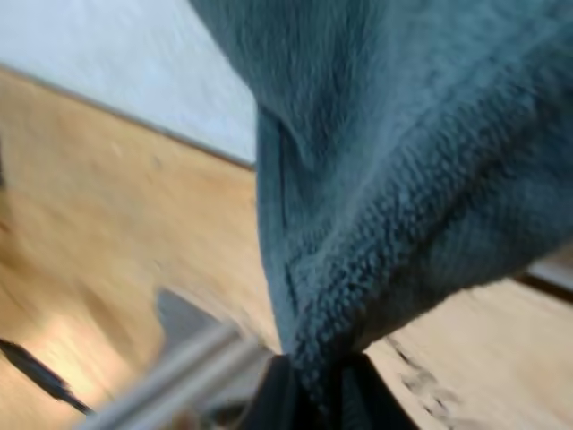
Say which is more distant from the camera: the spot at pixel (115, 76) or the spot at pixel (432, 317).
The spot at pixel (115, 76)
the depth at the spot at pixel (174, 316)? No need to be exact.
14 inches
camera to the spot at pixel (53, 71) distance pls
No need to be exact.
13 inches
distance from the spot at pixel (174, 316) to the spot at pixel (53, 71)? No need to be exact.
7 inches
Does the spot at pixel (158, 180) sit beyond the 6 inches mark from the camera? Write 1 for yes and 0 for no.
1
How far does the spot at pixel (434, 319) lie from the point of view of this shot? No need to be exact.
9 inches
